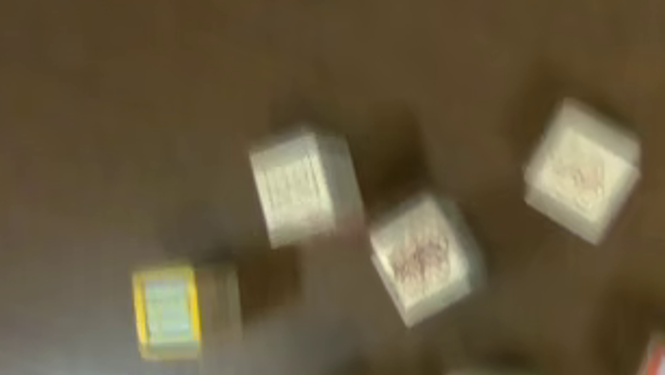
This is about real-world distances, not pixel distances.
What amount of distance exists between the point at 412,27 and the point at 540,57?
0.055 meters

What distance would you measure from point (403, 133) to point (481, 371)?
0.102m

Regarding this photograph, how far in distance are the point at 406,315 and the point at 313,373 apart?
50 mm

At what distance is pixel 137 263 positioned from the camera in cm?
34.6

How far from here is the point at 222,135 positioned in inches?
12.96

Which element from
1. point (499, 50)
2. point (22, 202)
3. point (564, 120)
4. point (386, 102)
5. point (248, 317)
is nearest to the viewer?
point (564, 120)

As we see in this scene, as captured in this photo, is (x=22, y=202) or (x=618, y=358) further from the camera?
(x=22, y=202)

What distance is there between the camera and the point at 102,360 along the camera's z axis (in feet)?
1.159

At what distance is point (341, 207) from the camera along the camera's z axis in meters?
0.275

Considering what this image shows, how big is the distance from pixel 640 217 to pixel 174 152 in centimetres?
20.8

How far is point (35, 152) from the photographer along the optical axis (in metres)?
0.375

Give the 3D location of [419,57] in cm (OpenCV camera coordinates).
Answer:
(3.6, -5.3, 28.9)

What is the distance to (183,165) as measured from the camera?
0.337 m

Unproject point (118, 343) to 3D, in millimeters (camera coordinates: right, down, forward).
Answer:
(-97, 73, 349)

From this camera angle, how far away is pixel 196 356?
33.1 cm

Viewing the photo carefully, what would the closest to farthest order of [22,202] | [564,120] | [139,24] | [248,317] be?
[564,120]
[248,317]
[139,24]
[22,202]

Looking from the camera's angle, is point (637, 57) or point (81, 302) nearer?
point (637, 57)

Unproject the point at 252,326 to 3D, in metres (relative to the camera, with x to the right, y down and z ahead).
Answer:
(-0.033, 0.061, 0.319)

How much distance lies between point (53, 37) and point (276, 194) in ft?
0.535

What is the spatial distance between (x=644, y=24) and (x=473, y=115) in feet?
0.244

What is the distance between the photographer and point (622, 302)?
249mm

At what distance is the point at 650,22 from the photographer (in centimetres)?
24.9

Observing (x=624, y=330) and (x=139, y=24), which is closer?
(x=624, y=330)
